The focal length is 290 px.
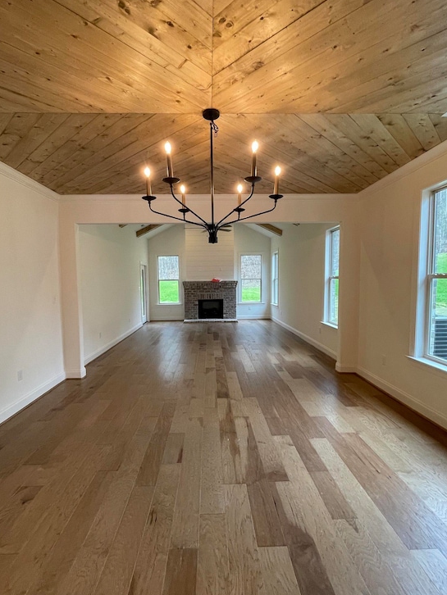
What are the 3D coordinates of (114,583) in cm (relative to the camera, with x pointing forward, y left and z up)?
(132, 50, -131)

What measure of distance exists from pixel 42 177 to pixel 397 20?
11.4ft

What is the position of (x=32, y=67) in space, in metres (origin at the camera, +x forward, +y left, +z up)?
(1.86, 1.22, 1.46)

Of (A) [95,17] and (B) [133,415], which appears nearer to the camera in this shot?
(A) [95,17]

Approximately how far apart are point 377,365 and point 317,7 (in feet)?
11.8

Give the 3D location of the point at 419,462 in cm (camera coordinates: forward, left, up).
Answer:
(223, -147, -124)

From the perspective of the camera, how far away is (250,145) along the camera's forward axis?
300 centimetres

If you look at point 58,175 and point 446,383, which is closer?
point 446,383

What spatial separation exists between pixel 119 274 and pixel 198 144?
14.8 ft

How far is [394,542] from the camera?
1.55 m

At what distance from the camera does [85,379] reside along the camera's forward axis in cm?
413

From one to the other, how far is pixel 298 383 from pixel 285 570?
104 inches

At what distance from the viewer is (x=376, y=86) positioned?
2135mm

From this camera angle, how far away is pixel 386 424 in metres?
2.82

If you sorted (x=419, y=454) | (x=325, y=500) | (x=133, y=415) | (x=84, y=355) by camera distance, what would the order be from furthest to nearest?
1. (x=84, y=355)
2. (x=133, y=415)
3. (x=419, y=454)
4. (x=325, y=500)

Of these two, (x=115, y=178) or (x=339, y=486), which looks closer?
(x=339, y=486)

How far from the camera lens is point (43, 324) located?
3.62 m

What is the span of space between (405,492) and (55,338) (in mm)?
4035

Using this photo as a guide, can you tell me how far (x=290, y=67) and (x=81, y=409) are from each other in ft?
11.7

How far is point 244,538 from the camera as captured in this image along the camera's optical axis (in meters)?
1.56

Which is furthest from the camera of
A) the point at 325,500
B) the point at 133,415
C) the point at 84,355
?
the point at 84,355

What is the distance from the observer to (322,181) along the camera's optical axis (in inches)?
150

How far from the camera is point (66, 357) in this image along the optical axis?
413cm
